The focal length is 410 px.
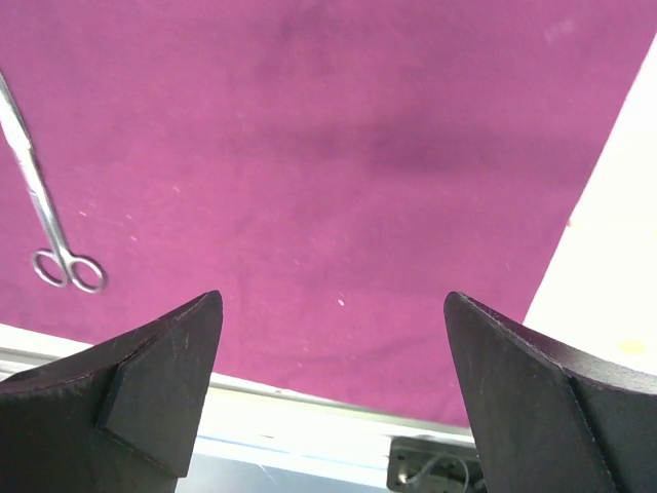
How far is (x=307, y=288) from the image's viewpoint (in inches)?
10.00

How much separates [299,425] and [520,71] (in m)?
0.302

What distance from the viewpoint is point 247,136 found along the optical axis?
0.686ft

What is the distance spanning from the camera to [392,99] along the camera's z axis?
18.6 centimetres

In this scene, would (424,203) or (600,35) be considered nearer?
(600,35)

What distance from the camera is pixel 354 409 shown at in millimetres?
316

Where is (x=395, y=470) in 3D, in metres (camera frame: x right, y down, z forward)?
(0.050, 0.185, 0.340)

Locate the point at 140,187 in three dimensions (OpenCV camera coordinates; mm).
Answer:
(-117, -39, 239)

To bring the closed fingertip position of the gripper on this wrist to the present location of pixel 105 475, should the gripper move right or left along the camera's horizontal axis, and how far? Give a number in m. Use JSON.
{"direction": "left", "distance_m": 0.043}

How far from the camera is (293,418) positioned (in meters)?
0.338

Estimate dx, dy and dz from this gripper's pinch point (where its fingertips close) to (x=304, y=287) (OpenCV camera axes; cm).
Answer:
(-1.9, 0.3, 10.5)

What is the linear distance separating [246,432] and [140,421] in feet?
0.992

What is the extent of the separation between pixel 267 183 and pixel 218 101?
0.157 ft

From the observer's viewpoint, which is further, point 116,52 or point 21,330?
point 21,330

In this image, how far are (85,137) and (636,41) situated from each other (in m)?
0.273

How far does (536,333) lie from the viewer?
10.2cm

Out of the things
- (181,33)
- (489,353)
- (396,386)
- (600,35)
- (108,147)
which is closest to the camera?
(489,353)

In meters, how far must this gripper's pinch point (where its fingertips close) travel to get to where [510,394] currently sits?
0.071

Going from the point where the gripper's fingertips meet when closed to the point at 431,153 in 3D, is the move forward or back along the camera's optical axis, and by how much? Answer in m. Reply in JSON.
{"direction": "forward", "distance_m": 0.046}

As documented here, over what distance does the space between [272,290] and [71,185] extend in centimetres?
14.1

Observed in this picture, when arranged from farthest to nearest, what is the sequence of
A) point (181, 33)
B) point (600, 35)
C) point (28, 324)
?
point (28, 324) > point (181, 33) > point (600, 35)

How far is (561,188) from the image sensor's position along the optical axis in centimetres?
19.2

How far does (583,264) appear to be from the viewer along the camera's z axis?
0.700ft

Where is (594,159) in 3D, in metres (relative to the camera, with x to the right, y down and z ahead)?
(0.118, -0.043, 0.183)

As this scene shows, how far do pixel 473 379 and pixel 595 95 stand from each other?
0.445 feet

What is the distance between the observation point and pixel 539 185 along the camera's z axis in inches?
7.62

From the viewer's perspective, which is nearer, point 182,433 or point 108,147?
point 182,433
